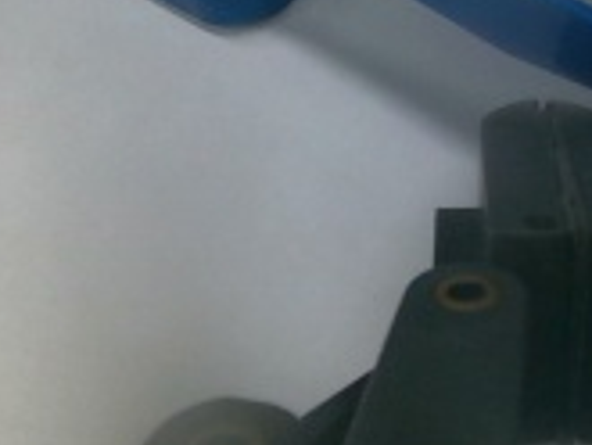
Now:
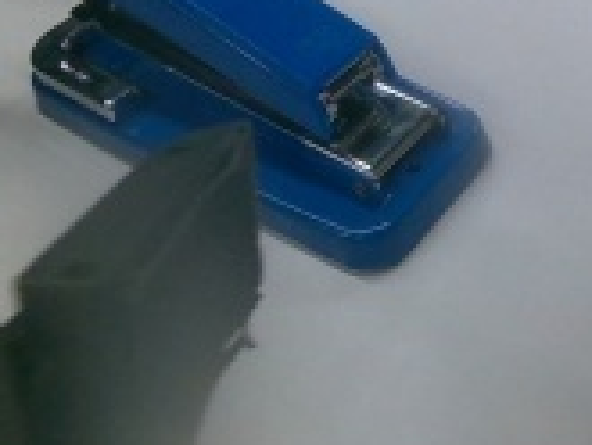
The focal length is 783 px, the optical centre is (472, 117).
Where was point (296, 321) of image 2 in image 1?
[130, 82]
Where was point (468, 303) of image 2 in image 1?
[348, 72]
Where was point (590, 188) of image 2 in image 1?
out of view
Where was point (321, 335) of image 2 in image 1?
[159, 101]
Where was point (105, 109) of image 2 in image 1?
out of view
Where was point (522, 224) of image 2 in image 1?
out of view
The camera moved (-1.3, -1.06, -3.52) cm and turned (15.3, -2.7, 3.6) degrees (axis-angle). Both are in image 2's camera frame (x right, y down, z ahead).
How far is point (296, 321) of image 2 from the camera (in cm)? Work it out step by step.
Match in image 1: (130, 82)
Lens distortion: small
Corrected for the turn = (130, 82) rotated by (-15.3, 2.7, -3.6) degrees = (170, 313)
Shift in x = 170 − 296 = -126 px
Pixels from centre = 170 − 472 = -302 px
Depth = (focal length × move right − pixels from centre × move ahead) / shift = (783 × (-1.3) − (-302) × (-3.52)) / (-126) = (-1017.9 − 1063.04) / (-126) = -2080.94 / (-126) = 16.5 cm
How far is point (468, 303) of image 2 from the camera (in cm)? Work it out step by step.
Match in image 1: (348, 72)
Lens distortion: small
Corrected for the turn = (348, 72) rotated by (-15.3, 2.7, -3.6) degrees = (388, 290)
Shift in x = 388 − 468 = -80 px
Pixels from centre = 388 − 472 = -84 px
Depth = (focal length × move right − pixels from centre × move ahead) / shift = (783 × (-1.3) − (-84) × (-3.52)) / (-80) = (-1017.9 − 295.68) / (-80) = -1313.58 / (-80) = 16.4 cm
